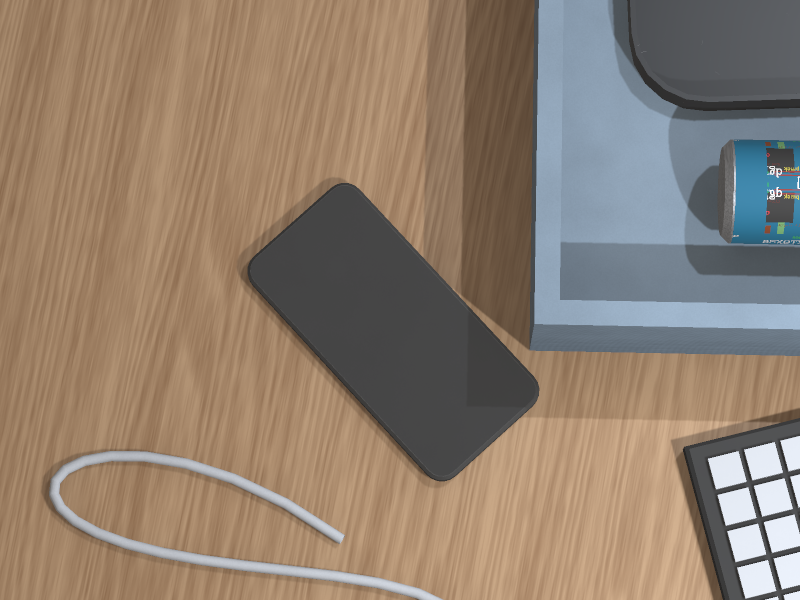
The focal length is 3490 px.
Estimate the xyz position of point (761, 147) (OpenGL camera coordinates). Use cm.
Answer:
(18.3, 7.7, -176.4)

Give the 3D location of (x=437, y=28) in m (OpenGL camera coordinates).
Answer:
(0.020, 0.142, -1.826)

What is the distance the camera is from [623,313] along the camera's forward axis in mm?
1721

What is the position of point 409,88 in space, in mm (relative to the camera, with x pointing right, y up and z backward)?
(5, 110, -1820)

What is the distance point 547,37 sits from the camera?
1.75 meters

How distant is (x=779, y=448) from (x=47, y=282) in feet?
1.26

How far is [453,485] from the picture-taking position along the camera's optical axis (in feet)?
5.84

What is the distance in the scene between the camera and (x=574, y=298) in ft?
5.89

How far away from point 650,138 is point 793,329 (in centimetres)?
14.9

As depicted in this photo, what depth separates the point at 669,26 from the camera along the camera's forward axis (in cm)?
181.9

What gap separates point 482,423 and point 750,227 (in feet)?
0.55

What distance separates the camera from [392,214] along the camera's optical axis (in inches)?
71.16

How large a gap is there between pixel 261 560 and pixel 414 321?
0.14 m

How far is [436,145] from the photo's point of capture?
5.952 ft

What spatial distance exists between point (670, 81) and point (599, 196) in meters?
0.07

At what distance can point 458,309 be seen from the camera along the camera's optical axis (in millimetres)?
1789

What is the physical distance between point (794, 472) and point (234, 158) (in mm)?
331

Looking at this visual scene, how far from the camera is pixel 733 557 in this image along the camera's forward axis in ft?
5.77
